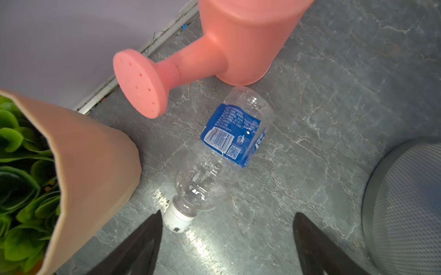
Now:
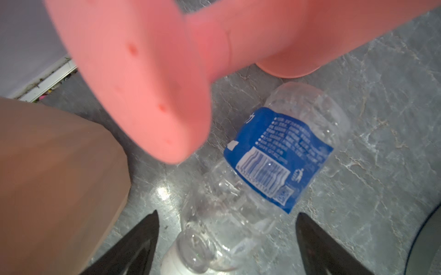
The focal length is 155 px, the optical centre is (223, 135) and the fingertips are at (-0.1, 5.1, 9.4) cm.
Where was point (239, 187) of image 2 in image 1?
[207, 153]
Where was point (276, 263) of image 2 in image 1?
[254, 224]
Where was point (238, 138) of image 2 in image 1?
[207, 124]
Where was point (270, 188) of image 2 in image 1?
[222, 146]
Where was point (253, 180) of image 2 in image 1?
[212, 143]
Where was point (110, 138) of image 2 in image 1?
[127, 137]
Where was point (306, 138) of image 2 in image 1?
[240, 115]
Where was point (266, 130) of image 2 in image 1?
[221, 116]
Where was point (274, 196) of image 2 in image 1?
[227, 153]
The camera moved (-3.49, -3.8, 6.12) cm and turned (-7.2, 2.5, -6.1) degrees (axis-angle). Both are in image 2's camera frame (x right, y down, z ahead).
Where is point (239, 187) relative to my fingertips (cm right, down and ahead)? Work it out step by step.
Same point in image 1: (207, 153)
Lens distortion: small
With the camera's turn undone = (207, 153) rotated by (7.2, -2.5, 6.1) degrees = (199, 131)
Shift in y = 131 - 187 = -56 px
Pixels from centre = 131 - 135 = -4 px
Depth = (focal length * move down - pixels from centre * move ahead) / shift = (155 * (-3.8) - (-4) * 6.12) / (-56) = (-589 - (-24.48)) / (-56) = -564.52 / (-56) = 10.1 cm
Right of the camera ≈ 1.0 cm
Down from the camera ≈ 3.2 cm
From the fingertips = (right, down, depth) - fingertips = (1.0, 3.2, 10.1) - (-0.1, 5.1, 9.4) = (1.1, -1.9, 0.7) cm
Is that point where the fingertips would close? maybe
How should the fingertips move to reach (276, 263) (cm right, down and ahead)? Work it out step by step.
Same point in image 1: (254, 224)
Lens distortion: small
With the camera's turn undone = (254, 224) rotated by (7.2, -2.5, 6.1) degrees = (237, 201)
Shift in y = 201 - 263 = -62 px
Pixels from centre = 201 - 135 = 66 px
Depth = (focal length * move down - pixels from centre * move ahead) / shift = (155 * (-3.8) - 66 * 6.12) / (-62) = (-589 - 403.92) / (-62) = -992.92 / (-62) = 16.0 cm
Right of the camera ≈ 5.5 cm
Down from the camera ≈ 12.4 cm
From the fingertips = (right, down, depth) - fingertips = (5.5, 12.4, 16.0) - (-0.1, 5.1, 9.4) = (5.6, 7.3, 6.6) cm
Is that point where the fingertips would close? no
